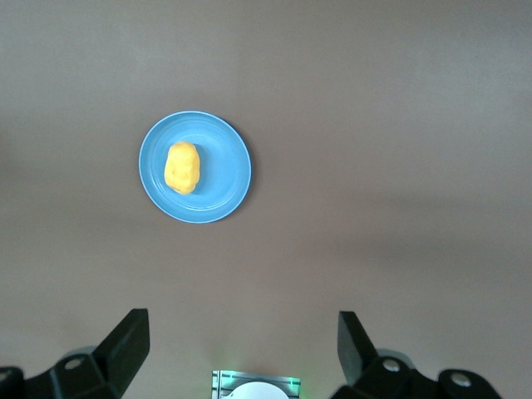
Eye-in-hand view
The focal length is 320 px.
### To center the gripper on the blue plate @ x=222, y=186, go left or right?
Left

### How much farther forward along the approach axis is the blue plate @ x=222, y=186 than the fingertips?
43.0 centimeters

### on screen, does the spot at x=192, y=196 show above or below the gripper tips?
Above

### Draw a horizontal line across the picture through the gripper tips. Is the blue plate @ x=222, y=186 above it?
Yes

